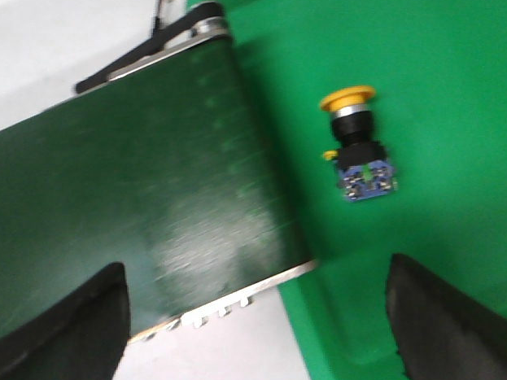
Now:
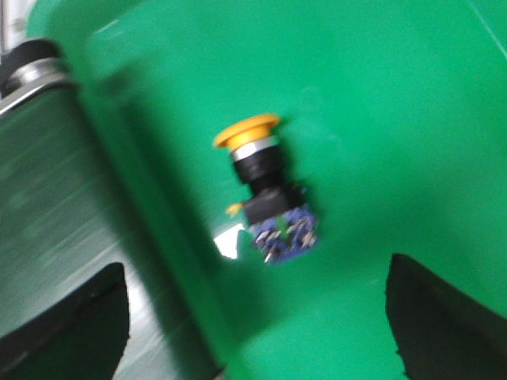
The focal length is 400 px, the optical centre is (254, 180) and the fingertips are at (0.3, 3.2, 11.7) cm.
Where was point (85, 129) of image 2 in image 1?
[236, 73]
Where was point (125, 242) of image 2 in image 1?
[255, 158]
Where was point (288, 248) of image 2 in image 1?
[369, 189]
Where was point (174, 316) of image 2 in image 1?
[285, 214]
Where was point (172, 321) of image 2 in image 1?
[284, 217]
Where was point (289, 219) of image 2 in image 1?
[372, 168]
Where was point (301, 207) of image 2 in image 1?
[384, 160]
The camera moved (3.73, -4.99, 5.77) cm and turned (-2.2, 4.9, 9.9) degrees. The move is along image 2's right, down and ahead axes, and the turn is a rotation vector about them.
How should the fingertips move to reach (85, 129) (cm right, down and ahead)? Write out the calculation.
Same point in image 1: (236, 73)
Lens distortion: small
Corrected for the turn = (236, 73) rotated by (2.2, -4.9, -9.9) degrees = (181, 63)
Shift in x = 181 - 85 = 96 px
Pixels from centre = 181 - 254 = -73 px
Depth = (focal length × move right - pixels from centre × move ahead) / shift = (400 × 3.73 - (-73) × 5.77) / 96 = (1492 - (-421.21)) / 96 = 1913.21 / 96 = 19.9 cm
Right of the camera = (x - centre x) × depth / focal length = (85 - 254) × 19.9 / 400 = -8.4 cm
Down from the camera = (y - centre y) × depth / focal length = (129 - 180) × 19.9 / 400 = -2.5 cm
Offset = (right, down, depth) - fingertips = (-8.4, -2.5, 19.9) - (0.3, 3.2, 11.7) = (-8.7, -5.7, 8.2) cm
If I closed now, would that point be between the fingertips? no
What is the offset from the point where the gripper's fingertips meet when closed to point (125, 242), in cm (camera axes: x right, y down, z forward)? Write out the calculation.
Same point in image 1: (255, 158)
Lens distortion: small
Corrected for the turn = (255, 158) rotated by (2.2, -4.9, -9.9) degrees = (216, 146)
Shift in y = 146 - 242 = -96 px
Pixels from centre = 146 - 180 = -34 px
Depth = (focal length × move down - pixels from centre × move ahead) / shift = (400 × (-4.99) - (-34) × 5.77) / (-96) = (-1996 - (-196.18)) / (-96) = -1799.82 / (-96) = 18.7 cm
Right of the camera = (x - centre x) × depth / focal length = (125 - 254) × 18.7 / 400 = -6.0 cm
Down from the camera = (y - centre y) × depth / focal length = (242 - 180) × 18.7 / 400 = 2.9 cm
Offset = (right, down, depth) - fingertips = (-6.0, 2.9, 18.7) - (0.3, 3.2, 11.7) = (-6.3, -0.3, 7.0) cm
If I closed now, would that point be between the fingertips? no
